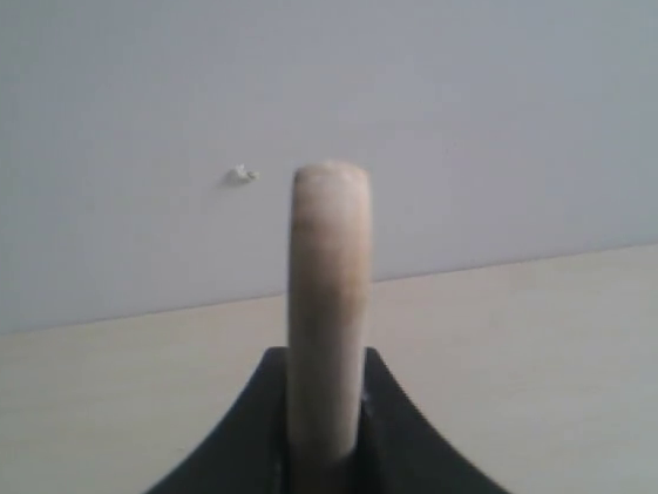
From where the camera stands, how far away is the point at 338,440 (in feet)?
0.277

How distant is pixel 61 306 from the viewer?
19.96 inches

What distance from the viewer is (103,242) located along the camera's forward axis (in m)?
0.478

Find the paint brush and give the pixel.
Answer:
(327, 265)

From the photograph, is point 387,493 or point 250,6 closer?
point 387,493

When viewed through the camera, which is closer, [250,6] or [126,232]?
[250,6]

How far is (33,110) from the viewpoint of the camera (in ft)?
1.356

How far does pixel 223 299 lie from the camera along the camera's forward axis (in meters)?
0.521

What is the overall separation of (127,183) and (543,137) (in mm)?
335

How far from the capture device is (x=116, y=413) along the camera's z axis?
423mm

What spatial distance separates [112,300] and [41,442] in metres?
0.136

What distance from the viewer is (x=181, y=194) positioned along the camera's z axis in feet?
1.518

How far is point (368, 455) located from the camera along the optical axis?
8.7 centimetres

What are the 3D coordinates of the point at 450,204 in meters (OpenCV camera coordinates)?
(0.104, -0.036, 0.496)

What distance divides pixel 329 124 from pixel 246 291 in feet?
0.559

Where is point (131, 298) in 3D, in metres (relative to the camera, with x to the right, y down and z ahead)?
(-0.174, 0.045, 0.510)

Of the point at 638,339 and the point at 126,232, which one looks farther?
the point at 126,232

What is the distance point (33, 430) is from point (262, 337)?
17.7cm
